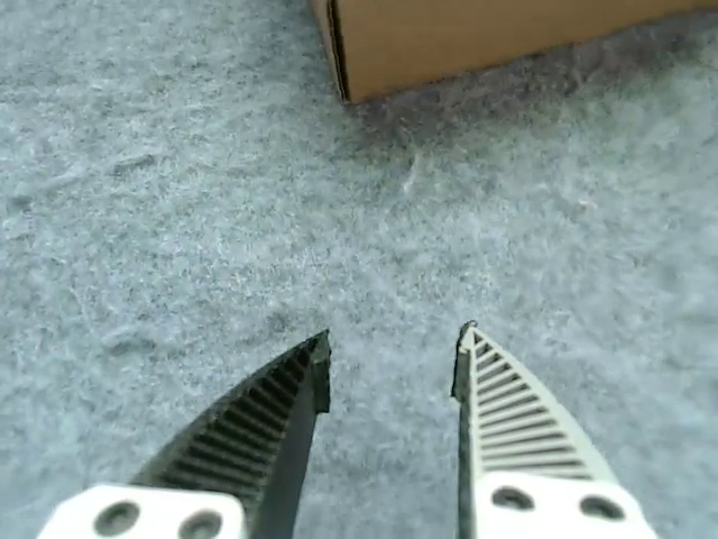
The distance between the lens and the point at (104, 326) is 0.16 m.
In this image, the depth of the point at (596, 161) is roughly 0.16 m.
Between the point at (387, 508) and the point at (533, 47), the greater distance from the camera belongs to the point at (533, 47).
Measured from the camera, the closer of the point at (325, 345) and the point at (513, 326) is the point at (325, 345).
